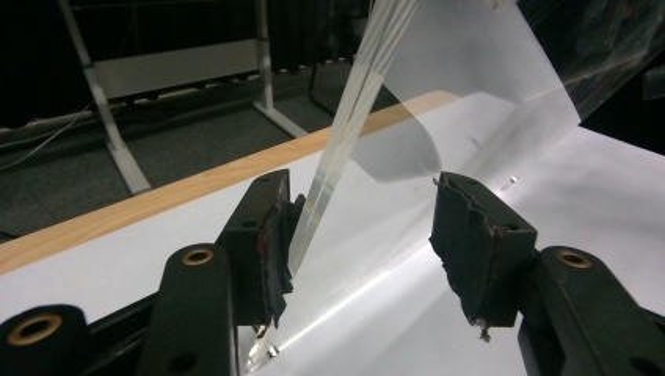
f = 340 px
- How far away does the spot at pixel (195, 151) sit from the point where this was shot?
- 159.0 centimetres from the camera.
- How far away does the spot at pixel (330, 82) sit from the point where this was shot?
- 239.1 centimetres from the camera.
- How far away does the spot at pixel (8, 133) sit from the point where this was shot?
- 159.6 centimetres from the camera.
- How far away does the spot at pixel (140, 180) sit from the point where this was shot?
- 133.5 centimetres from the camera.
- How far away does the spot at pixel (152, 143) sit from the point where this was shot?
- 162.5 centimetres from the camera.
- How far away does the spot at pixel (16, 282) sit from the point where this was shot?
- 24.9 centimetres from the camera.
